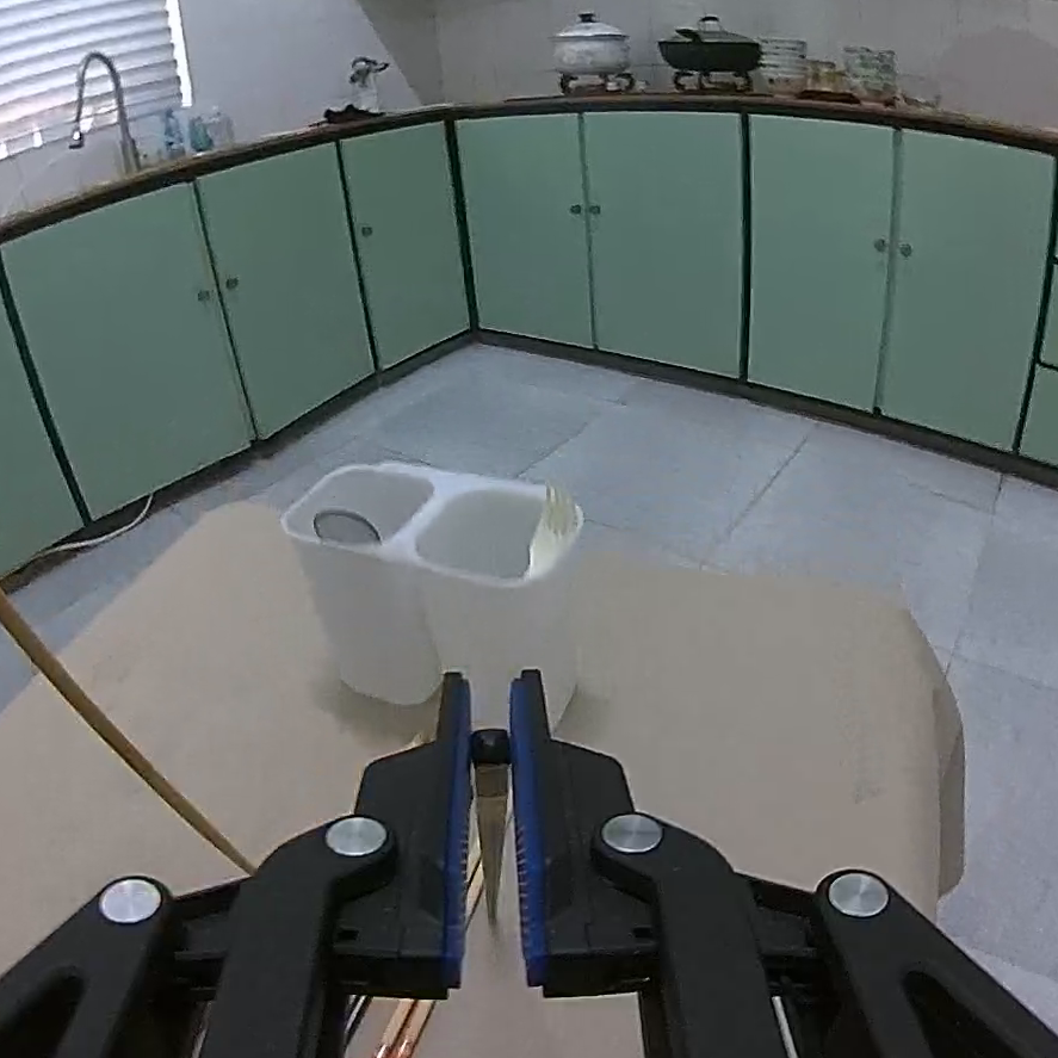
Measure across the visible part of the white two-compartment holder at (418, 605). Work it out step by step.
Real span ≈ 13.4 cm
Edges: (304, 570), (572, 614)
Apparent span = √((572 − 304)² + (614 − 570)²) = 272 px
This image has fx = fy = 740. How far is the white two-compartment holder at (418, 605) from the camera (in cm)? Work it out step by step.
Distance from the camera = focal length × real span / apparent span = 740 × 13.4 / 272 = 36.5 cm
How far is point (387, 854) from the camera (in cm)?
7.4
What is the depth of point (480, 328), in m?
2.30
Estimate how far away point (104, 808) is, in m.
0.35
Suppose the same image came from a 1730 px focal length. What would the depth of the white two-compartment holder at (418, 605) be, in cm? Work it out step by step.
Distance from the camera = focal length × real span / apparent span = 1730 × 13.4 / 272 = 85.2 cm
